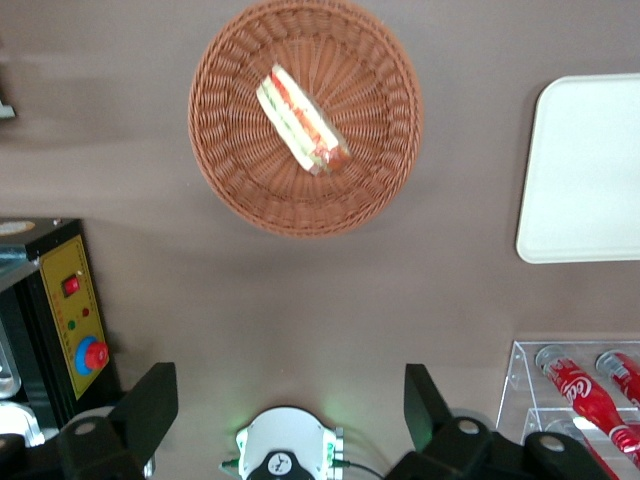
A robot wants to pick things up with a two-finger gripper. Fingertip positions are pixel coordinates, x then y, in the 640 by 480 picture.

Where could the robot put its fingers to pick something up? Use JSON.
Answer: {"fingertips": [[283, 153], [325, 106]]}

